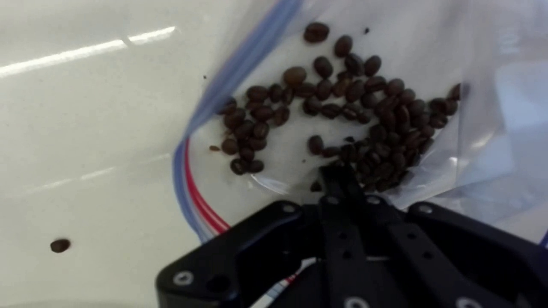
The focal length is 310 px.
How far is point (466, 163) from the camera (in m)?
0.194
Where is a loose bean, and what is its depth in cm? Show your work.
Pixel: (61, 245)
Edges: (50, 250), (70, 240)
Size in the image = sqrt((70 - 50)^2 + (250 - 240)^2) = 22 px
Real size ≈ 1.1 cm
Distance from the camera = focal length * real size / size in the image = 310 * 1.1 / 22 = 15.5 cm
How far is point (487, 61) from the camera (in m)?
0.161
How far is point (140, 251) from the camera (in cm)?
18.0
